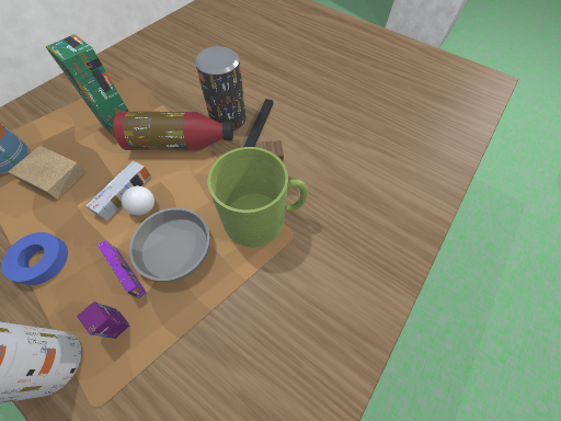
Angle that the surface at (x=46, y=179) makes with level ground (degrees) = 0
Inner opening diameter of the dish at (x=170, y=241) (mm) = 98
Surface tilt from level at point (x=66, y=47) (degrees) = 0
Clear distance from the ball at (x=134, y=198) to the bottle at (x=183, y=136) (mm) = 77
